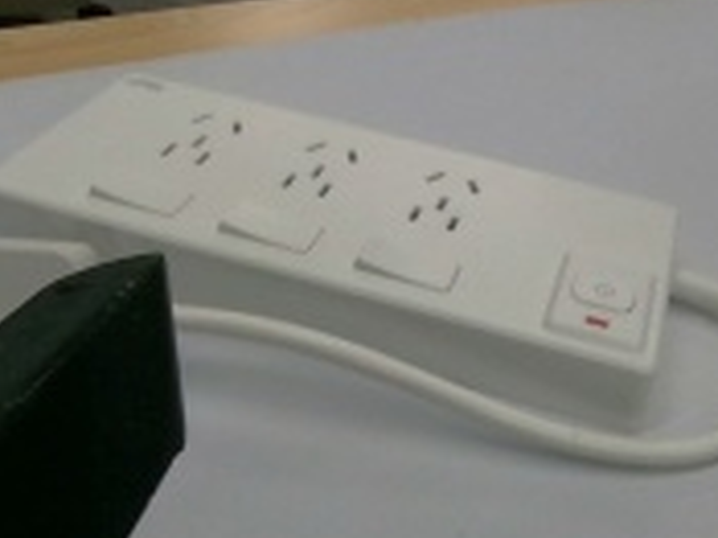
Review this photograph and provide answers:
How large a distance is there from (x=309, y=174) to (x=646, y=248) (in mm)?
113

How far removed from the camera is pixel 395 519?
227 millimetres

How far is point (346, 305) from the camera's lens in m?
0.260

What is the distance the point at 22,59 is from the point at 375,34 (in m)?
0.169

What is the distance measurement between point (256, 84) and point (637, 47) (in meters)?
0.202

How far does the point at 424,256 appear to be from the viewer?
0.267m

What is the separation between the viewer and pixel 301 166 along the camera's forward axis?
0.304 meters

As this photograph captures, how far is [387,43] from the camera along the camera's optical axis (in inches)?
17.24

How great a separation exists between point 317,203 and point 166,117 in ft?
0.243

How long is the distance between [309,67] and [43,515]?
35.4cm

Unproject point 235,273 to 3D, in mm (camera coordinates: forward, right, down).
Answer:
(268, -35, 1)

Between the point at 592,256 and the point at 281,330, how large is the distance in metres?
0.099

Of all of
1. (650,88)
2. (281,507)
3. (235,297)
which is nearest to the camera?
(281,507)

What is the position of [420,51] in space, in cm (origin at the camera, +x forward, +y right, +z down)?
(43.4, 3.1, -10.7)

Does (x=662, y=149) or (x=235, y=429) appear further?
(x=662, y=149)

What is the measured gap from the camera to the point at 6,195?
0.937ft

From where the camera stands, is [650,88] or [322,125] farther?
[650,88]

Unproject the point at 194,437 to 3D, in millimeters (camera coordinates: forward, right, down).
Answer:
(246, -43, 45)

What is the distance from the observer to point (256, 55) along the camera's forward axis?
419mm

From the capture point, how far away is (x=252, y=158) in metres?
0.305

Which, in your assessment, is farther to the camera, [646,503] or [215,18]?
[215,18]

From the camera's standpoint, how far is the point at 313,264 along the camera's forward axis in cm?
26.3

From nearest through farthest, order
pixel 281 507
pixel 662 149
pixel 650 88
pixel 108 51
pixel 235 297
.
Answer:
pixel 281 507
pixel 235 297
pixel 662 149
pixel 650 88
pixel 108 51
